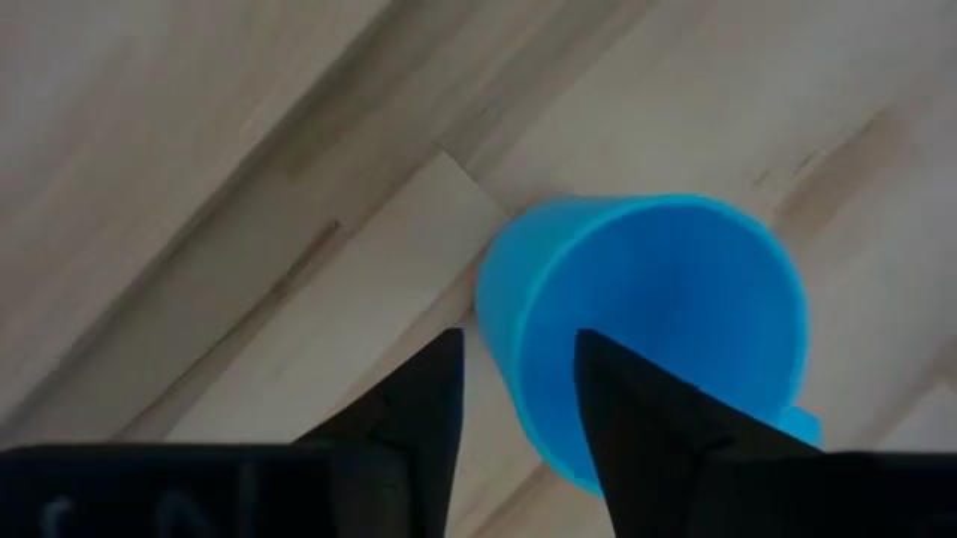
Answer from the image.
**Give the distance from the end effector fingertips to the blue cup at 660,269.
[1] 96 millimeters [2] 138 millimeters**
1

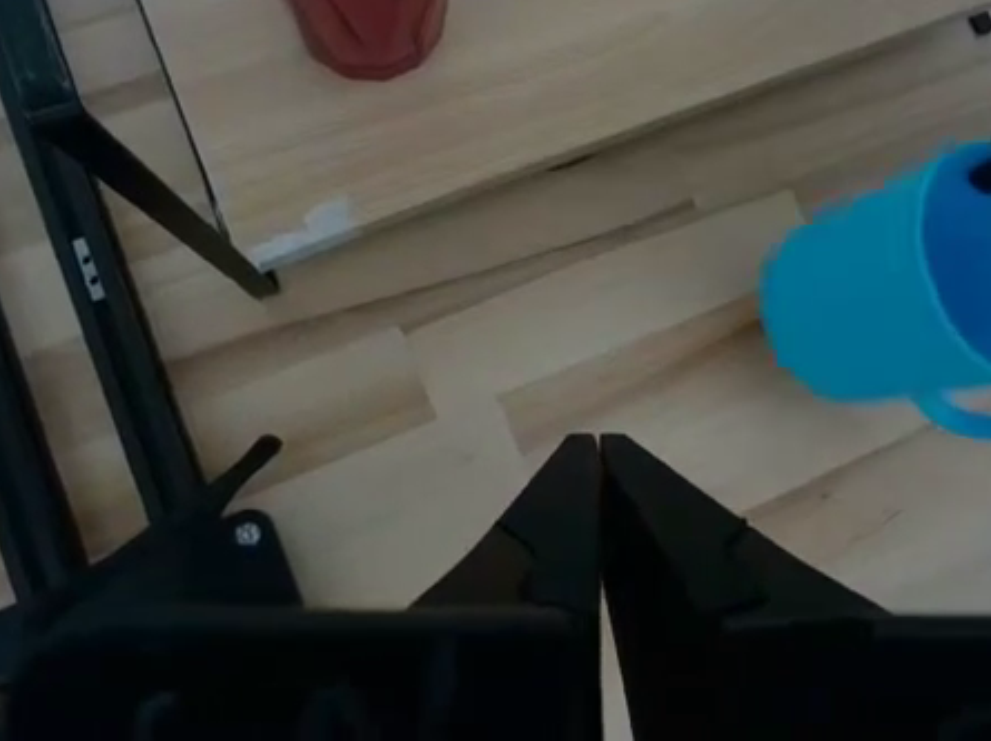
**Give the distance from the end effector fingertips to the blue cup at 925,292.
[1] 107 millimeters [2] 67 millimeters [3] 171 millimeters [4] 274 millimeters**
3

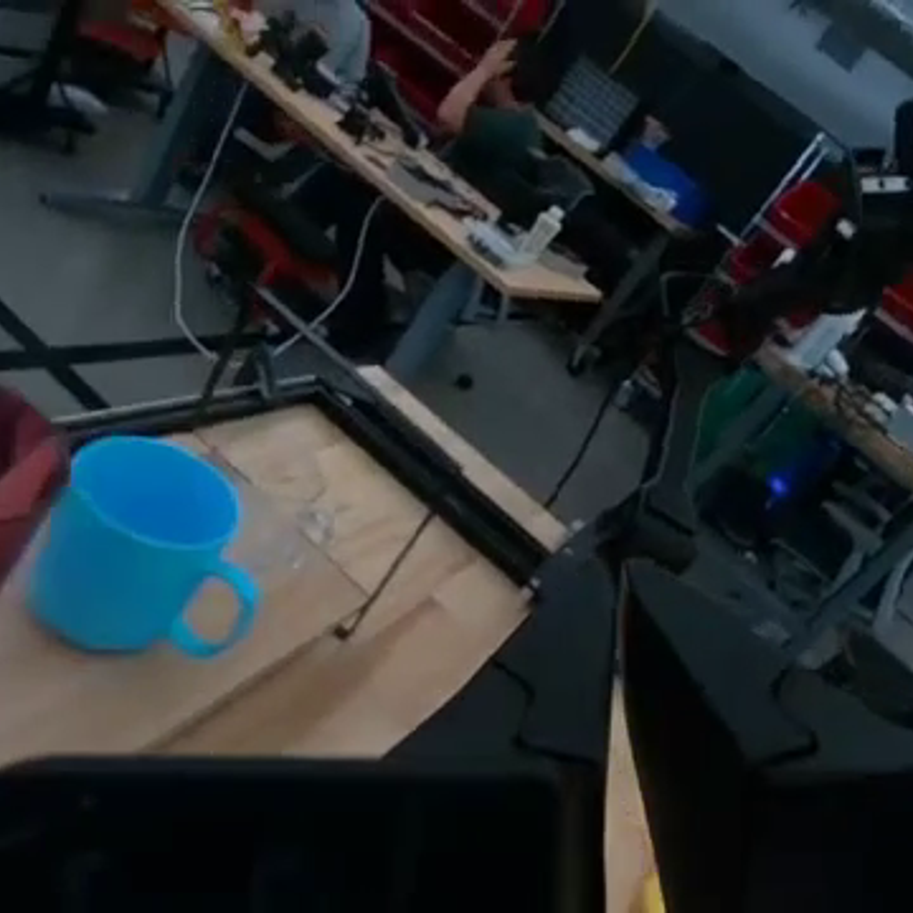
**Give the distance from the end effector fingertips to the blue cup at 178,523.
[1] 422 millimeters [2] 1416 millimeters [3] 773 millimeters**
1

